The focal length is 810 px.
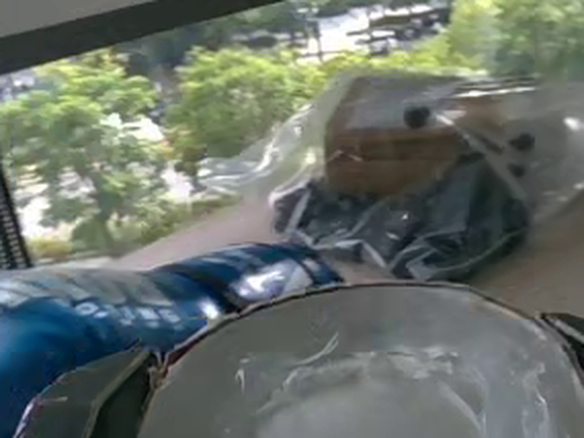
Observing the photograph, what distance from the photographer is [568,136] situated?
0.656 meters

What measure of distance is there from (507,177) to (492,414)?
47.8 centimetres

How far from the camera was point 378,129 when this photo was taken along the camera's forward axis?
56.5cm

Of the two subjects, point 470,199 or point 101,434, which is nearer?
point 101,434

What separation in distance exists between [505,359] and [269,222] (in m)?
0.501

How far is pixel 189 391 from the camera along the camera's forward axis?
83 mm

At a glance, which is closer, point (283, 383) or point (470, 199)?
point (283, 383)

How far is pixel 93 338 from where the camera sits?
286mm

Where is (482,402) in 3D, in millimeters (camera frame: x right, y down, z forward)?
(19, 18, 79)

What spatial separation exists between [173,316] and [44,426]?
25.5cm

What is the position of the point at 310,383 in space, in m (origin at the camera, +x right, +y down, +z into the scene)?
(0.002, 0.018, 0.085)

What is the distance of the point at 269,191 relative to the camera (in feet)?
1.923

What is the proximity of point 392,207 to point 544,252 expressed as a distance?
10.2 cm

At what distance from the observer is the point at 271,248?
0.434 meters

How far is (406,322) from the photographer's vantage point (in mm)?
93

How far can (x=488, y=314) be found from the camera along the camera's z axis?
0.091 meters

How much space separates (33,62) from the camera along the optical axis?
2.059 ft

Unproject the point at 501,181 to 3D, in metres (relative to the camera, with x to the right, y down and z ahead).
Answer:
(0.134, -0.023, 0.531)

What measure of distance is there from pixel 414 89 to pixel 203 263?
0.917 ft
